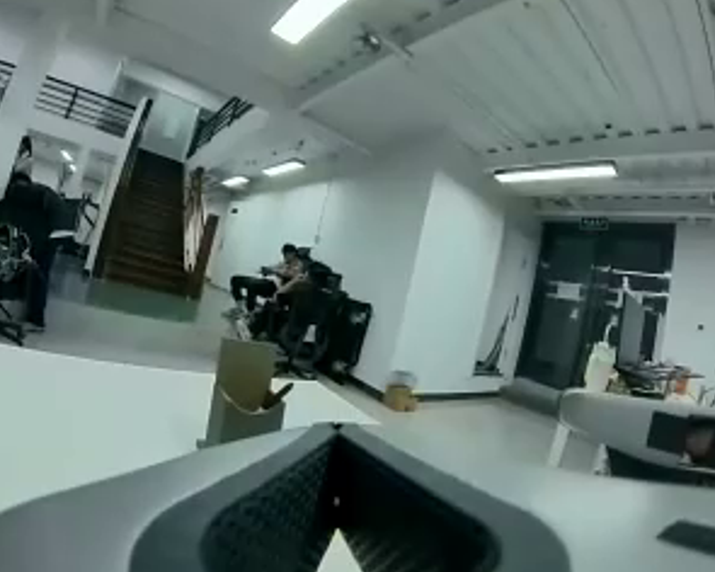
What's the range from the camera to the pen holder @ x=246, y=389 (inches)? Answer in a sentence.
From the lens, the pen holder @ x=246, y=389 is about 18.2 inches away.
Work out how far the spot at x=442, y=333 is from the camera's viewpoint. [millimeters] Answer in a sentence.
Relative to the camera, the spot at x=442, y=333 sits at a depth of 3891 millimeters.
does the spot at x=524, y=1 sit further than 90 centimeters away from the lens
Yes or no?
yes
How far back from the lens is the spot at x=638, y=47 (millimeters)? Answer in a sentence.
From the viewpoint of this photo, the spot at x=638, y=47 is 1746 millimeters away.
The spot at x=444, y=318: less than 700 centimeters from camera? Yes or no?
yes
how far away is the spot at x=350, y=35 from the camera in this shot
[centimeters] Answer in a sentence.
The camera is separated from the spot at x=350, y=35 by 237.4 centimeters.
